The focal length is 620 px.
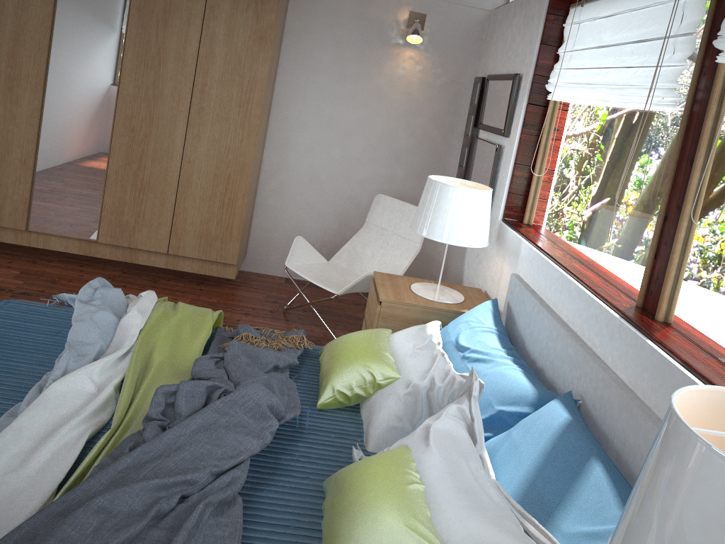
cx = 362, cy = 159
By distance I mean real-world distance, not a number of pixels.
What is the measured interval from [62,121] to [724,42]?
351cm

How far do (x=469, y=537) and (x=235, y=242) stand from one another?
9.04 feet

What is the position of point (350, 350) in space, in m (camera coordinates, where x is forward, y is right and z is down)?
(2.40, -0.05, 0.74)

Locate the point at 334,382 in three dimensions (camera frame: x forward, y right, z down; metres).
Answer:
(2.27, -0.10, 0.82)

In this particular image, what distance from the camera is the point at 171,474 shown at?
1.55 m

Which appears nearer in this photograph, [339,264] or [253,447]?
[253,447]

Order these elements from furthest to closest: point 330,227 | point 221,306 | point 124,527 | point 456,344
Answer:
point 330,227 > point 221,306 > point 456,344 > point 124,527

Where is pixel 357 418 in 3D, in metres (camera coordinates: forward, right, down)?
(2.25, -0.02, 0.94)

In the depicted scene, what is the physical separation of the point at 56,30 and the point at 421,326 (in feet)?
9.12

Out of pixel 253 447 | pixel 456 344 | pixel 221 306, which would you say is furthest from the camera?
pixel 221 306

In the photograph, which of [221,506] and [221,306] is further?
[221,306]

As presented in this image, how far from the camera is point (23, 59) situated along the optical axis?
372cm

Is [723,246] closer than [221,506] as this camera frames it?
No

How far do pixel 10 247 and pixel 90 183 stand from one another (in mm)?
854

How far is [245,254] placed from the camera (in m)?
4.44

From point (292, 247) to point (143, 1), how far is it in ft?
5.73

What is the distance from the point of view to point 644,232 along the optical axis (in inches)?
86.2

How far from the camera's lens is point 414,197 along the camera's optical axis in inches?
180

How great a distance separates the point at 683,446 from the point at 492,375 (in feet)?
4.81

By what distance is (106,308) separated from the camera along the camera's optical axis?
2561 millimetres

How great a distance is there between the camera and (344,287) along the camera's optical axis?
346cm

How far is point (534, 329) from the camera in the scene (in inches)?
101

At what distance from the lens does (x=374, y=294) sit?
315 centimetres
